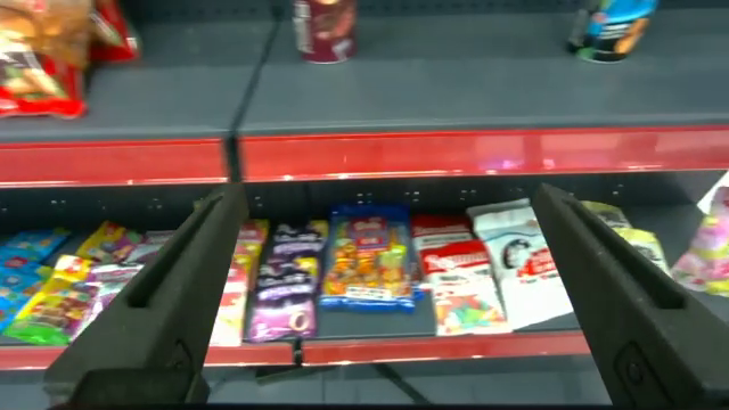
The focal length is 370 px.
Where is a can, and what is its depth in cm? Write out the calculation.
Position in the image: (325, 17)
Edges: (295, 31), (353, 31)
Span in pixels = 353 - 295 = 58 px
Actual span ≈ 6.5 cm
Depth = focal length * actual span / span in pixels = 370 * 6.5 / 58 = 41.5 cm
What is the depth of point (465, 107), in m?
0.344
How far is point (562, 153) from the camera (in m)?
0.328
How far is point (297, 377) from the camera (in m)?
0.955
